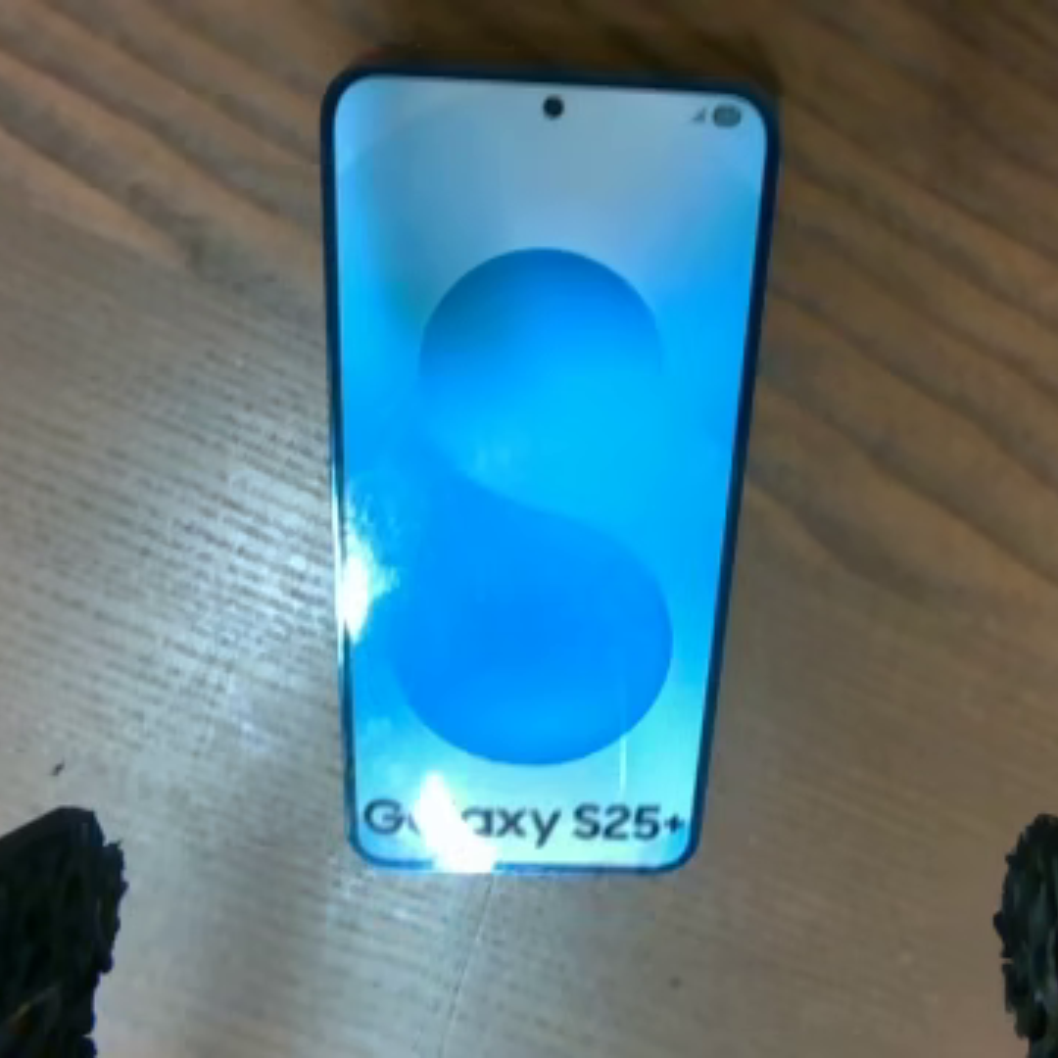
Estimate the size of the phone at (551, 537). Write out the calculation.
Actual size ≈ 15.5 cm
Endpoints: (551, 77), (551, 868)
Apparent size = 868 - 77 = 791 px
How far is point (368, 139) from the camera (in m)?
0.155
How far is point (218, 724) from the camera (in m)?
0.201
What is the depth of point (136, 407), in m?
0.177
